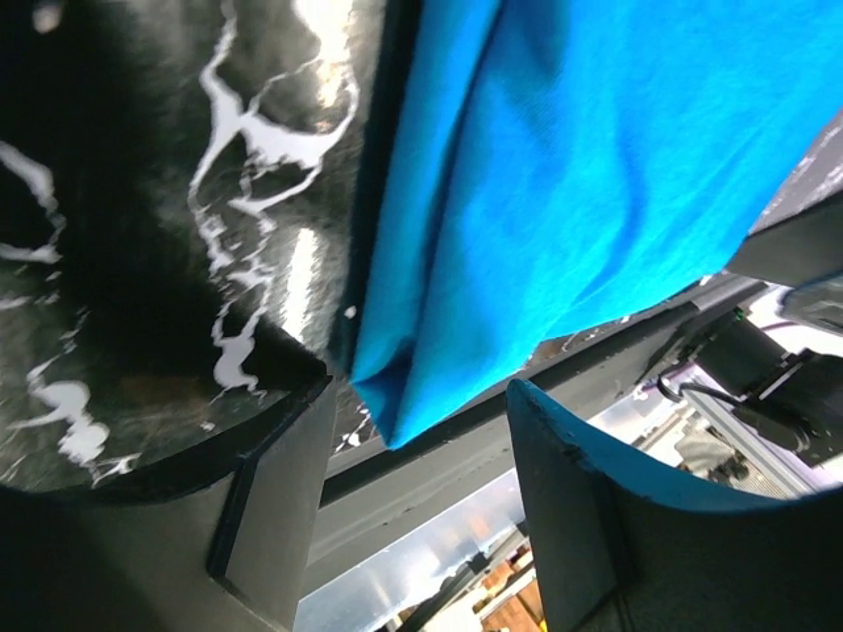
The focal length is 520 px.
How far forward, along the gripper's axis, is the blue cloth at (596, 148) from the tips of the jaws? Report lengths in inches. Roughly is fine. Don't use digits.
one inch
Left or right of the gripper: the blue cloth at (596, 148)?
right
